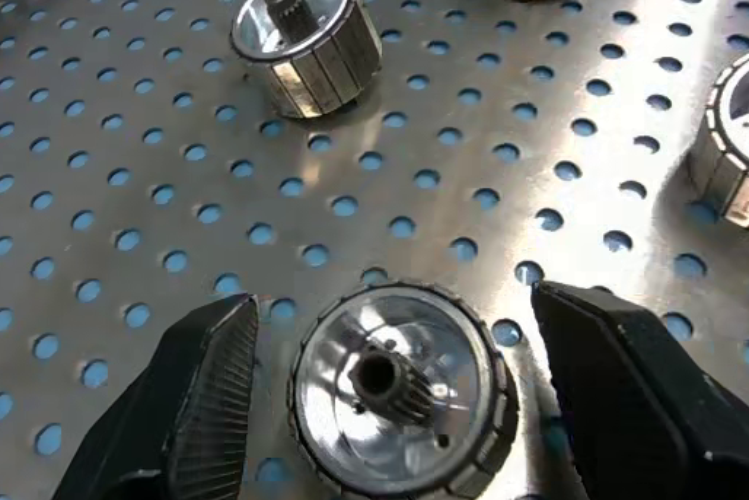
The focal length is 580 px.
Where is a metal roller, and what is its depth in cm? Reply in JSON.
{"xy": [303, 34], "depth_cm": 15.0}
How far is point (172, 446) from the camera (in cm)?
6.5
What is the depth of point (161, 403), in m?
0.070
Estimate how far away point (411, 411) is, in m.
0.091
